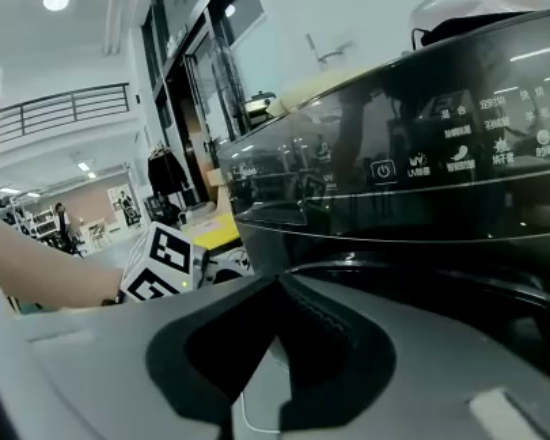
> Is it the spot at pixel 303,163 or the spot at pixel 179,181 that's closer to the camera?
The spot at pixel 303,163.
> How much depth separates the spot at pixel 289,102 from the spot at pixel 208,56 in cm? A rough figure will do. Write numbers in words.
One hundred fifty-one centimetres.
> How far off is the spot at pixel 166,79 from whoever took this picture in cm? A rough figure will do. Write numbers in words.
Two hundred sixty-one centimetres.
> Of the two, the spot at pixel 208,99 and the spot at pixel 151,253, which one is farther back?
The spot at pixel 208,99.
